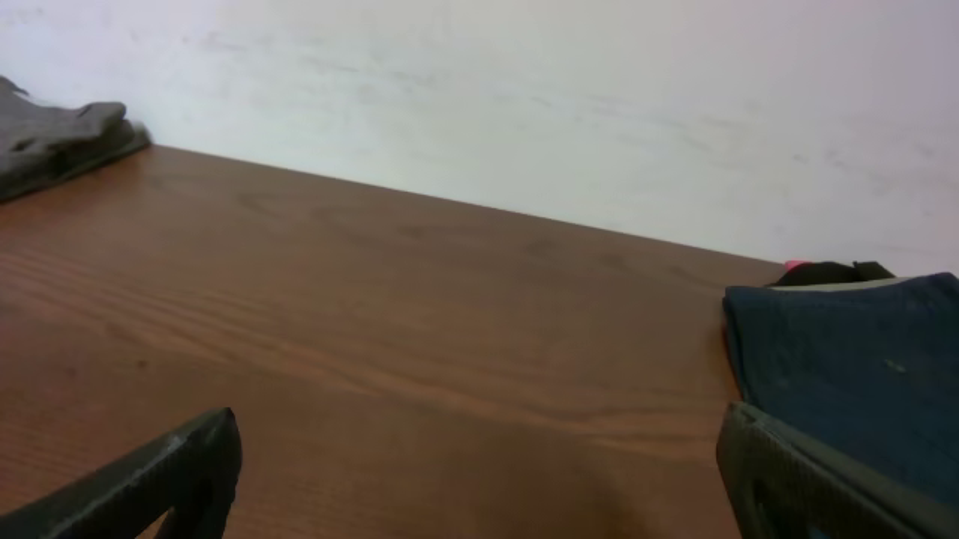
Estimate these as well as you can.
[request] How far should I advance the hand so its fingertips are level with the blue garment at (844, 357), in mm?
[reply] 241
[request] How far should you strafe to line up with the blue garment, in mm? Count left as positive.
[reply] -284
